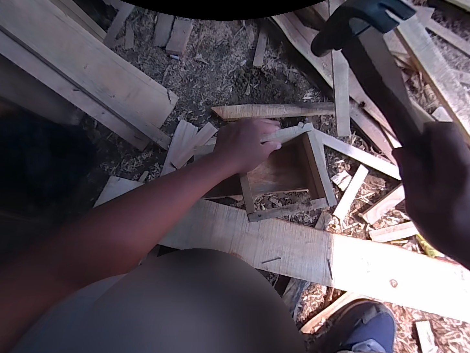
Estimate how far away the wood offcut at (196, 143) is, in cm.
56.7
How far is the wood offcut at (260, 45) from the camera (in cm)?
60.2
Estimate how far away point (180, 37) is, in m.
0.621
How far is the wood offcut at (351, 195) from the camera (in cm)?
53.6
